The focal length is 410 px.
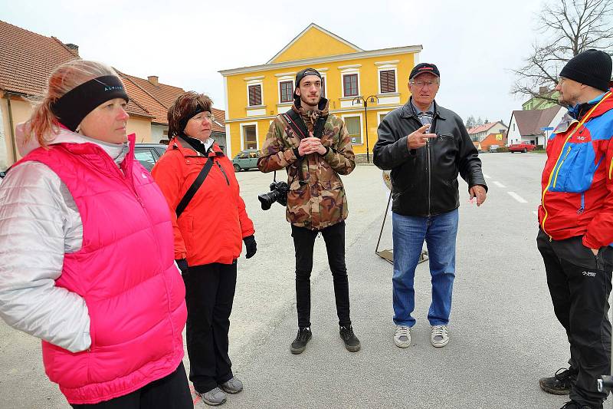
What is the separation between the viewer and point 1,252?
136 centimetres

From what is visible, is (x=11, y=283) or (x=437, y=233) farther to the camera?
(x=437, y=233)

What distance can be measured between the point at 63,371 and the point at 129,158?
873 millimetres

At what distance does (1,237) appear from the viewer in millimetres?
1365

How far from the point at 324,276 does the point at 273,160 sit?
2.46 meters

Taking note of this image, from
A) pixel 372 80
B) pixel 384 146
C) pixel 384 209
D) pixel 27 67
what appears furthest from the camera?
pixel 372 80

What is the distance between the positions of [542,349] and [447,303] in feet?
2.61

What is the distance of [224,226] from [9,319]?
1547 millimetres

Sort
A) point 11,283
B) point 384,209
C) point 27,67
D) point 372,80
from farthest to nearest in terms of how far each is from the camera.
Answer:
1. point 372,80
2. point 27,67
3. point 384,209
4. point 11,283

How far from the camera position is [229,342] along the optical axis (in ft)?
12.2

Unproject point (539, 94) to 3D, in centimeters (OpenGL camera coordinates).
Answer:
(2157, 1013, -3797)

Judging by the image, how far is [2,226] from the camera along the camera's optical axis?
138cm

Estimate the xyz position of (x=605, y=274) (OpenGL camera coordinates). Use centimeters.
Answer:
(178, -41, -244)

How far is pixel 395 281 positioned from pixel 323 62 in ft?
121

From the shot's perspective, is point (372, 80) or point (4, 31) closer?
point (4, 31)

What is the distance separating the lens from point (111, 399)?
1601 mm

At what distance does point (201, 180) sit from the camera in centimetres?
274

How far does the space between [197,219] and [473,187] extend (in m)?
2.30

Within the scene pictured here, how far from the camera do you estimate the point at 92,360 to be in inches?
60.5

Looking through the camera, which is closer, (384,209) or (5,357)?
(5,357)

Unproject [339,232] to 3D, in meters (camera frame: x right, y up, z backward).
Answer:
(0.28, -0.24, -3.51)

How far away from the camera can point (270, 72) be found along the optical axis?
128 ft

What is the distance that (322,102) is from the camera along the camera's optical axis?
3.50 m
